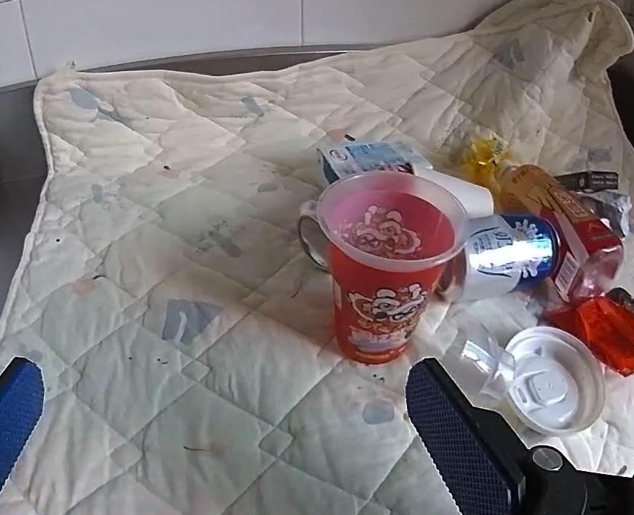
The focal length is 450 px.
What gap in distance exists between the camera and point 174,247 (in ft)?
1.28

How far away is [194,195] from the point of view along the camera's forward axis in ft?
1.48

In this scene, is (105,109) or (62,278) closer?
(62,278)

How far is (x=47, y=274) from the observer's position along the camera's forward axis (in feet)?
1.14

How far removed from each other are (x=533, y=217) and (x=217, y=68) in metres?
0.37

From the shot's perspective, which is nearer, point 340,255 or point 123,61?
point 340,255

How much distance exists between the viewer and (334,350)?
326 mm

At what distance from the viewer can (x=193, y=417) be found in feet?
0.89

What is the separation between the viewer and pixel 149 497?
0.749ft

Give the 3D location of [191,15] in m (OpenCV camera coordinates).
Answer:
(-0.132, -0.275, 0.447)

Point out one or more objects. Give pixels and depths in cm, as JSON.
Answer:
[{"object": "upright red printed cup", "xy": [383, 275], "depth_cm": 24.7}, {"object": "white plastic lid", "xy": [552, 389], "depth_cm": 30.6}]

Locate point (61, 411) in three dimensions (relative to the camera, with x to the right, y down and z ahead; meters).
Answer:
(-0.167, 0.108, 0.258)

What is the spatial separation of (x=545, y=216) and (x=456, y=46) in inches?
11.19

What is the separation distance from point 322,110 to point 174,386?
1.254 ft

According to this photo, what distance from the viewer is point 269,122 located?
1.728 ft

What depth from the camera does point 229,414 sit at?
27.8cm

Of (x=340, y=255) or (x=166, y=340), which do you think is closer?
(x=340, y=255)

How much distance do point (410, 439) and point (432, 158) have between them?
0.36 m
